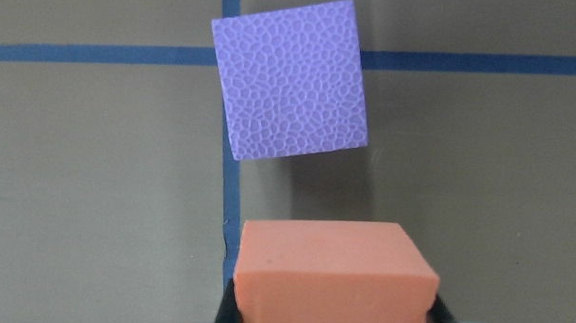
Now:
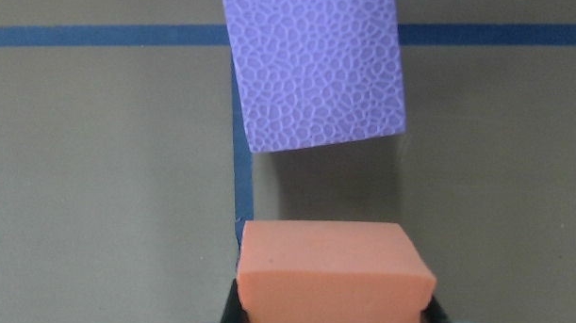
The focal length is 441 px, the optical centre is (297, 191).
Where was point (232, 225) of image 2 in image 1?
[220, 226]
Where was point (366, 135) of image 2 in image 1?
[334, 147]
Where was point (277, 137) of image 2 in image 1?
[257, 147]
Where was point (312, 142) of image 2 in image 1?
[287, 152]
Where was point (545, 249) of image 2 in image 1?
[502, 254]
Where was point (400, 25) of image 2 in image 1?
[372, 52]
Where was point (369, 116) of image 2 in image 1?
[336, 131]
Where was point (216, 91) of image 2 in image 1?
[208, 106]
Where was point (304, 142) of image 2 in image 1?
[281, 152]
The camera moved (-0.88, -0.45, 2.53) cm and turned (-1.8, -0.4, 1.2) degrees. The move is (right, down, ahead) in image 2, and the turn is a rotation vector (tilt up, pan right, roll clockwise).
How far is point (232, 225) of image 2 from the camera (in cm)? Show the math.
Match in image 1: (220, 226)
Lens distortion: small
Corrected for the turn = (220, 226) rotated by (1.8, 0.4, -1.2) degrees = (224, 214)
Parallax in y = 214 − 225 = -11 px
Pixels from centre = 214 − 191 = 23 px
Depth = (focal length × move down − pixels from centre × move ahead) / parallax = (441 × (-0.45) − 23 × 2.53) / (-11) = (-198.45 − 58.19) / (-11) = -256.64 / (-11) = 23.3 cm
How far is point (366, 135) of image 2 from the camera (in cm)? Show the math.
Match in image 1: (334, 147)
Lens distortion: small
Corrected for the turn = (334, 147) rotated by (1.8, 0.4, -1.2) degrees = (336, 132)
Parallax in x = 336 − 366 = -30 px
Pixels from centre = 336 − 297 = 39 px
Depth = (focal length × move right − pixels from centre × move ahead) / parallax = (441 × (-0.88) − 39 × 2.53) / (-30) = (-388.08 − 98.67) / (-30) = -486.75 / (-30) = 16.2 cm
